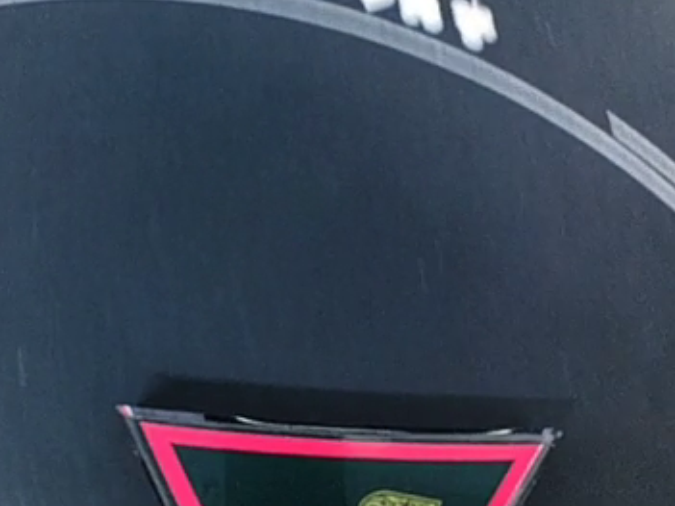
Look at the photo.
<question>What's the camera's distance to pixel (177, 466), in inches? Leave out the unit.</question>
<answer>3.5</answer>
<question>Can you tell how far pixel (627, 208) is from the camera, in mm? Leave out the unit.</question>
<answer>118</answer>
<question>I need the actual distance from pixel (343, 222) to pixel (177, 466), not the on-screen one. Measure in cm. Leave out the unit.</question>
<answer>5.0</answer>
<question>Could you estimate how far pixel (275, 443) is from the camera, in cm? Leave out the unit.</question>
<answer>9.0</answer>
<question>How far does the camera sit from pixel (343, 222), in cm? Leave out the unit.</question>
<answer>11.3</answer>
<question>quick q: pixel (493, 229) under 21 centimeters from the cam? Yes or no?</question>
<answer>Yes</answer>
